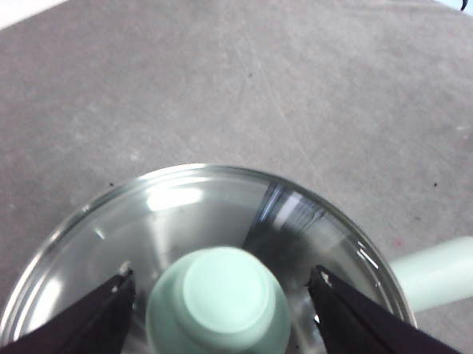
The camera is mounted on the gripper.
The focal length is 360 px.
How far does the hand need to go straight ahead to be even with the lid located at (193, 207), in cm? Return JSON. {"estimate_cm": 5.9}
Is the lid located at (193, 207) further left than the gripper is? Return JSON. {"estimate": true}
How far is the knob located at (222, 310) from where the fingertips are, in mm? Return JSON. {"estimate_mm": 19}
